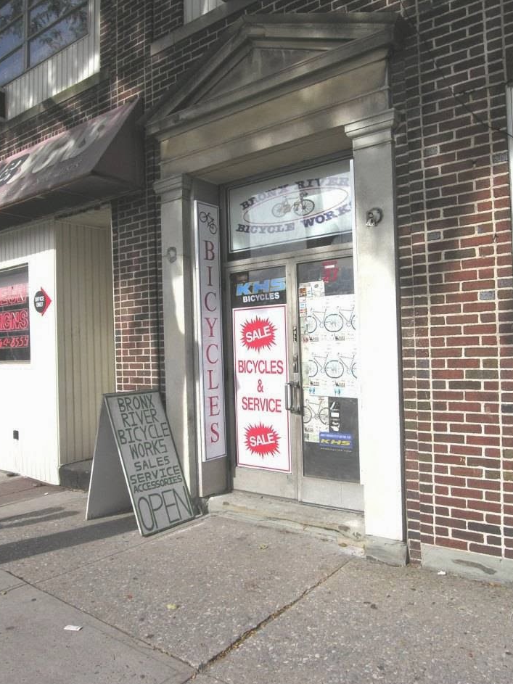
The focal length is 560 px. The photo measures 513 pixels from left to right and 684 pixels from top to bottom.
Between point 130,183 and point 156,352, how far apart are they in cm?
178

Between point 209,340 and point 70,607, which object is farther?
point 209,340

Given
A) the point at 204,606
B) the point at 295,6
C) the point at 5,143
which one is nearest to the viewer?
the point at 204,606

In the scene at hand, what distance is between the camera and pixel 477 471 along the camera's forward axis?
3717 millimetres

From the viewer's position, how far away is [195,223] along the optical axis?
5475mm

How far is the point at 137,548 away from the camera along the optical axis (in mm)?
4565

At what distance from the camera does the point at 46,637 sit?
324 centimetres

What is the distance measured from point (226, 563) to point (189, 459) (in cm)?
144

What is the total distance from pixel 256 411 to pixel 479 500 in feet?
7.71

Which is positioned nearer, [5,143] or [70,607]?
[70,607]

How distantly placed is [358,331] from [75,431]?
167 inches

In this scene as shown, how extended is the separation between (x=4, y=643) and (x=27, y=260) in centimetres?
526

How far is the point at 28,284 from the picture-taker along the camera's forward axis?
740 cm

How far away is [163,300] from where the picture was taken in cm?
575

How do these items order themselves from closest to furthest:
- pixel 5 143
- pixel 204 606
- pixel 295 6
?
pixel 204 606 → pixel 295 6 → pixel 5 143

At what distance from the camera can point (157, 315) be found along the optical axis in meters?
5.85

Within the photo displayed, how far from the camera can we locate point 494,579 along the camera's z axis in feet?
11.9

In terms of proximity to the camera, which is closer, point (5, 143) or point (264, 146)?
point (264, 146)

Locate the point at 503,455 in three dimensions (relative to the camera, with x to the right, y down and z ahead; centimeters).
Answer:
(161, 74, 362)

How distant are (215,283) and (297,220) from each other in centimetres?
106

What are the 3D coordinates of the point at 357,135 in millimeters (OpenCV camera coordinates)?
(766, -1571, 4251)

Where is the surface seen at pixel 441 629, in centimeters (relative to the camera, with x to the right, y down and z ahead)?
(103, 161, 310)

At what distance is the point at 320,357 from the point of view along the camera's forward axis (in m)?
5.00
